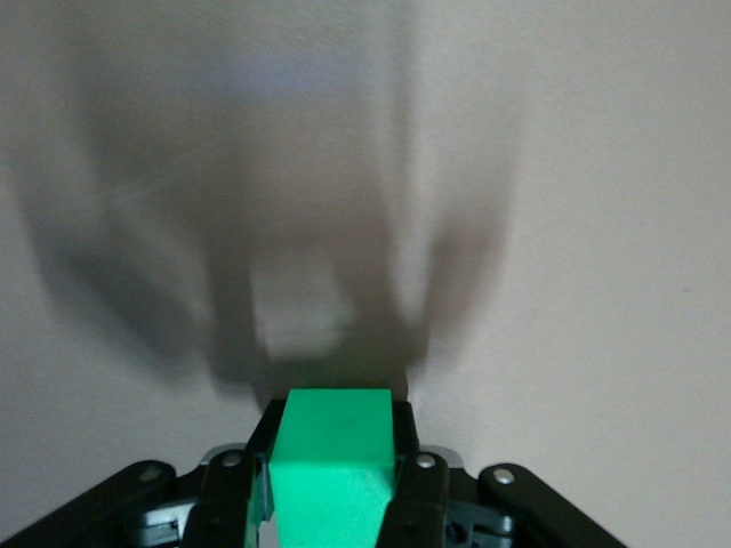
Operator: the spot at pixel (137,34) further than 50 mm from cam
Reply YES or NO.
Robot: YES
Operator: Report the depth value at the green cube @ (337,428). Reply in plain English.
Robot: 130 mm.
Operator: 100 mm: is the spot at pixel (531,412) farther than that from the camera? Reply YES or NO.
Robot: YES
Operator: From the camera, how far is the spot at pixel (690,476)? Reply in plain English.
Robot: I'd say 180 mm.
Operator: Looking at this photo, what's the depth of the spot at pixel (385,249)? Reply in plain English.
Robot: Looks like 136 mm.
